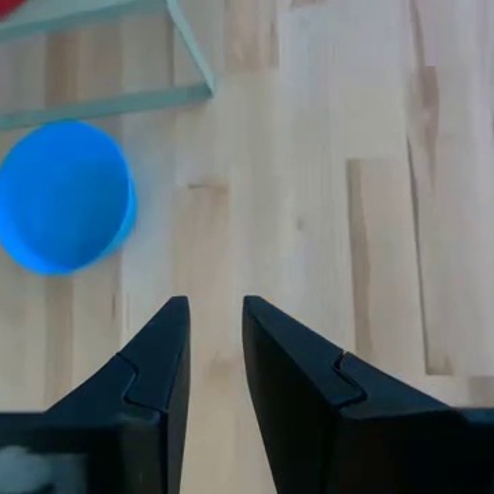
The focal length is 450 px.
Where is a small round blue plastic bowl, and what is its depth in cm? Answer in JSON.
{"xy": [65, 194], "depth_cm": 38.1}
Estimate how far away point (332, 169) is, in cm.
33.3
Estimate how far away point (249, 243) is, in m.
0.343
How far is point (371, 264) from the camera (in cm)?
31.8
